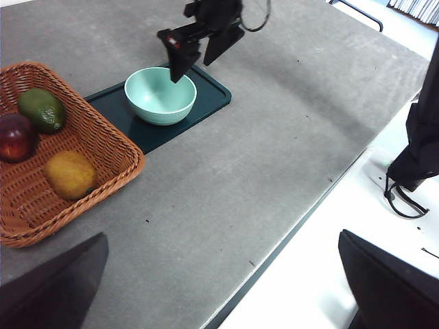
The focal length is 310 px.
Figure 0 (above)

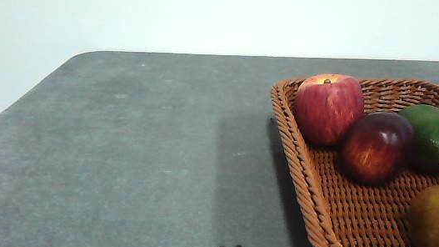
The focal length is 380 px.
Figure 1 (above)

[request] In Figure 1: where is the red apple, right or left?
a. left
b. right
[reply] b. right
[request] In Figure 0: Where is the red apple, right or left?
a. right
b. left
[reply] b. left
